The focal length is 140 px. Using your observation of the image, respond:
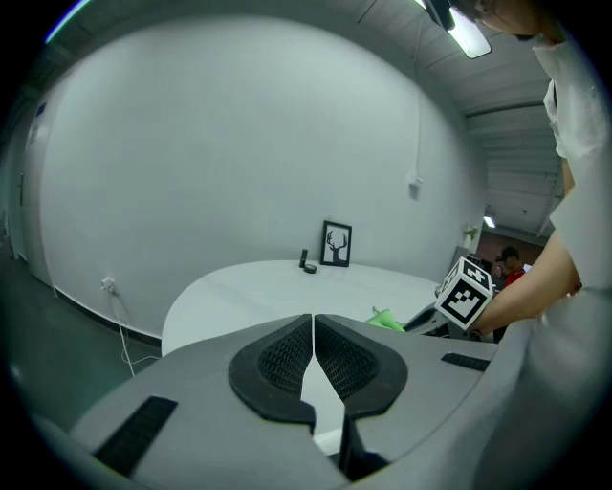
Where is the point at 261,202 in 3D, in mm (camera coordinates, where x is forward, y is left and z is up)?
(575, 198, 180)

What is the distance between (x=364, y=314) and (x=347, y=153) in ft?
2.230

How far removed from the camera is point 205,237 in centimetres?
53.8

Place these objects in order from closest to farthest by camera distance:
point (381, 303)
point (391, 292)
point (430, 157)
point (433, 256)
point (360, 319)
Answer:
point (360, 319) → point (381, 303) → point (391, 292) → point (430, 157) → point (433, 256)

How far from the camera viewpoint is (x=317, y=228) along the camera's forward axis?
667 millimetres

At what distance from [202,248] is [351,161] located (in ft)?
2.603

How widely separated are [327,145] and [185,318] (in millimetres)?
765

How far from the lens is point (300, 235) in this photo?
0.653 m

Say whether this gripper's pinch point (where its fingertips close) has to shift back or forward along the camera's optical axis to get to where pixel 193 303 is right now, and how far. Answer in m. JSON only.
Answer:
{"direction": "forward", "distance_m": 0.125}

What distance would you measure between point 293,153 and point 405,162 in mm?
680

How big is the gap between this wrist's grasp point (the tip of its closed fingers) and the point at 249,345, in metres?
0.061

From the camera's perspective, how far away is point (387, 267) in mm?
848

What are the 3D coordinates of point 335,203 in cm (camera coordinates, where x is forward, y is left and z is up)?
(66.2, -12.4, 19.9)

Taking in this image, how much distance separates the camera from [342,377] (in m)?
0.069

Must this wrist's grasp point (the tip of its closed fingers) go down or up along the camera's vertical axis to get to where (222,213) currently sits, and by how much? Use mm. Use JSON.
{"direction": "up", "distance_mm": 184}

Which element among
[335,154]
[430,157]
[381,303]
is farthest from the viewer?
[430,157]

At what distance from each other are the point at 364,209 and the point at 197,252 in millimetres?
823

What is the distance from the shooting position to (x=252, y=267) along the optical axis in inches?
18.40

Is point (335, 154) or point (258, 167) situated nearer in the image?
point (258, 167)

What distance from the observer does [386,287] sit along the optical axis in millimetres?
540

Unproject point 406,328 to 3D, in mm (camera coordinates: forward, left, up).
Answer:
(251, -211, -180)

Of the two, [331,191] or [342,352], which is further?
[331,191]

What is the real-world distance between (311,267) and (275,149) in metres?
0.506

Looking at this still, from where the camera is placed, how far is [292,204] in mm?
612

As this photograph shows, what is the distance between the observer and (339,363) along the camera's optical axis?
2.88 inches

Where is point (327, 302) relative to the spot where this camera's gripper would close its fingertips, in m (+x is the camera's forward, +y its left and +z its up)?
(0.259, -0.041, -0.100)

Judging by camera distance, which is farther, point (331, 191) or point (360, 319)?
point (331, 191)
